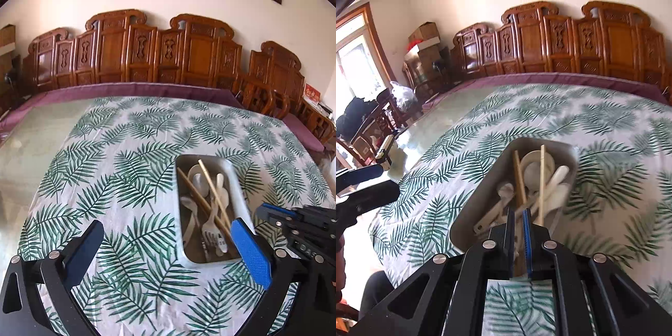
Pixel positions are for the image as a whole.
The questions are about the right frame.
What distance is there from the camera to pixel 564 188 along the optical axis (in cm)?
22.7

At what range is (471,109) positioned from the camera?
58.7 cm

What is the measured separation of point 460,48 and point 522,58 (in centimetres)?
83.4

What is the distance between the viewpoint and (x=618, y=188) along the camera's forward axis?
0.693ft

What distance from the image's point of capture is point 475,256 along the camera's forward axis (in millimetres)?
69

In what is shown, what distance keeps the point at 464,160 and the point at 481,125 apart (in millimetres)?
147

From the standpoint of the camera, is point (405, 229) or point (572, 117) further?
point (572, 117)

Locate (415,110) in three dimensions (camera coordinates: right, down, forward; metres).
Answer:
(-1.006, -0.652, 1.524)

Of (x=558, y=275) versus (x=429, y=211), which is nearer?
(x=558, y=275)

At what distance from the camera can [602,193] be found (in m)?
0.22

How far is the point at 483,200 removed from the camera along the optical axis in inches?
9.29

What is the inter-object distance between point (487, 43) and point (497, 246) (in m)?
1.71

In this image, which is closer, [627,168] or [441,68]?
[627,168]

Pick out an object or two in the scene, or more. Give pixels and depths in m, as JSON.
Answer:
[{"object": "tray", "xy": [480, 191], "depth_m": 0.232}, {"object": "chopsticks", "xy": [542, 181], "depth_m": 0.233}]

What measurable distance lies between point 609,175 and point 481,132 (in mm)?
335

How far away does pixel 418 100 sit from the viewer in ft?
4.76

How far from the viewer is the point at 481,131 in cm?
44.0

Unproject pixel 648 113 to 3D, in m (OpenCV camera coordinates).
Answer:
(0.421, -0.170, 0.307)
